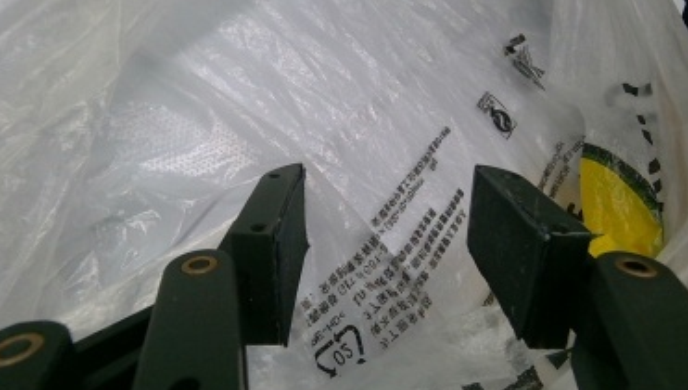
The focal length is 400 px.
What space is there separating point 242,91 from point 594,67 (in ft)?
0.573

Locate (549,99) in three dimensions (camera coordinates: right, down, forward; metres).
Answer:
(0.106, -0.049, 0.204)

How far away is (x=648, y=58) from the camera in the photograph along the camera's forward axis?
0.186m

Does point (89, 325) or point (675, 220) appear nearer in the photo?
point (89, 325)

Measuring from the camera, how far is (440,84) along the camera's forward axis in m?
0.174

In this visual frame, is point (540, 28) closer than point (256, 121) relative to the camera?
No

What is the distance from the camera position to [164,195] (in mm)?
112

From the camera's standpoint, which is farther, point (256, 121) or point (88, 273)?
point (256, 121)

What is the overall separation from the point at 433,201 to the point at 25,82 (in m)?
0.131

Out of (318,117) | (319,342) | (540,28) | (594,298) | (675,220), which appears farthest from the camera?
(540,28)

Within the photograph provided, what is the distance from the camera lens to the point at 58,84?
0.109 metres

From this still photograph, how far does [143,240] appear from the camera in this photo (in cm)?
10.7

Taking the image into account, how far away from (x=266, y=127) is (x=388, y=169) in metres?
0.047

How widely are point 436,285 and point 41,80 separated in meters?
0.134

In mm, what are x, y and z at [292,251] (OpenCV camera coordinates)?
(-11, 12, 88)

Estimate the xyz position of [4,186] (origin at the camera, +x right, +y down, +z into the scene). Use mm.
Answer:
(-81, -2, 96)

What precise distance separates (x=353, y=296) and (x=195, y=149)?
65 mm

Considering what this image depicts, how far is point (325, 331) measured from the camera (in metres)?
0.118

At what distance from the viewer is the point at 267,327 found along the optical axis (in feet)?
0.254

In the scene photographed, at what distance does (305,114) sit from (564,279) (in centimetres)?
9.6

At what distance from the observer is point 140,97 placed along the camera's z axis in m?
0.118

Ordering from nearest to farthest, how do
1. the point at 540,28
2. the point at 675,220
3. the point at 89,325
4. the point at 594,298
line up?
the point at 594,298 → the point at 89,325 → the point at 675,220 → the point at 540,28

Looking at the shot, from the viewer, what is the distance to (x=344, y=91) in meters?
0.151
